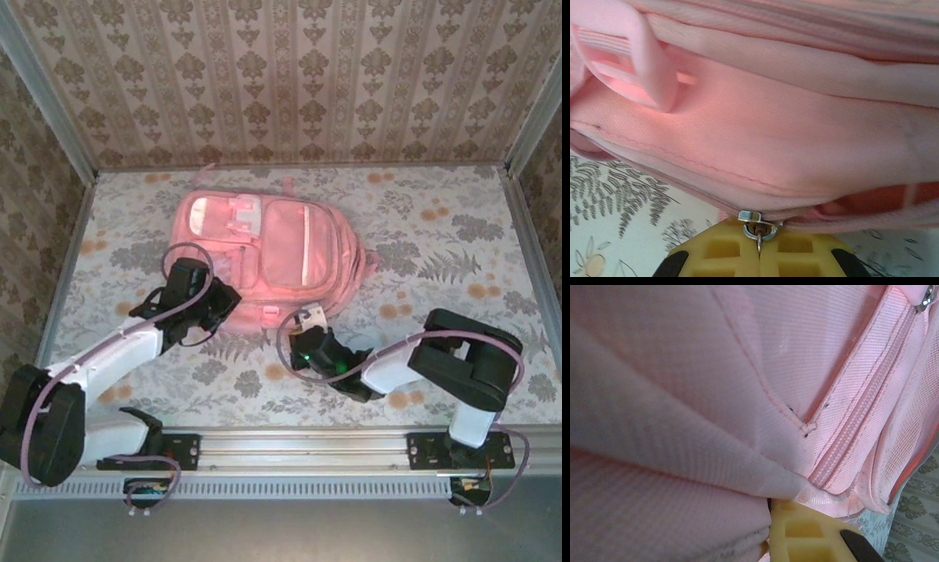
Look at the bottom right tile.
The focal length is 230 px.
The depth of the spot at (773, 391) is 7.2 cm.
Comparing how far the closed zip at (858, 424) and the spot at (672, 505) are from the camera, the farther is the closed zip at (858, 424).
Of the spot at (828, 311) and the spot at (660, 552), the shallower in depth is the spot at (660, 552).
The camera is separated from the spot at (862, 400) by 10.4 cm.
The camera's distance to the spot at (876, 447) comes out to 13.3 cm.
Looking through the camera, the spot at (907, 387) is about 13.0 cm away.
